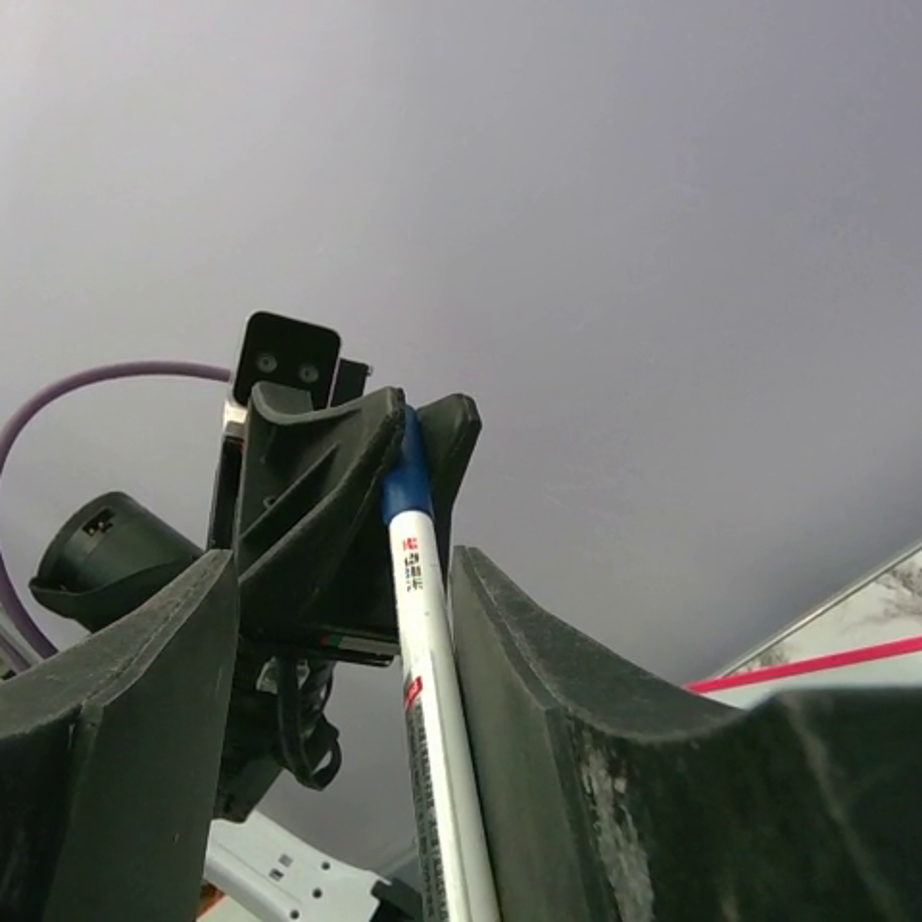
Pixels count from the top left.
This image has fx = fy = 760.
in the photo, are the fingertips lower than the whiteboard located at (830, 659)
Nope.
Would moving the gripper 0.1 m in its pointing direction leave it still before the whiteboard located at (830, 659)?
Nope.
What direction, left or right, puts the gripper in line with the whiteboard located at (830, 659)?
Right.
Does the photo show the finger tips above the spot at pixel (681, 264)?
Nope.
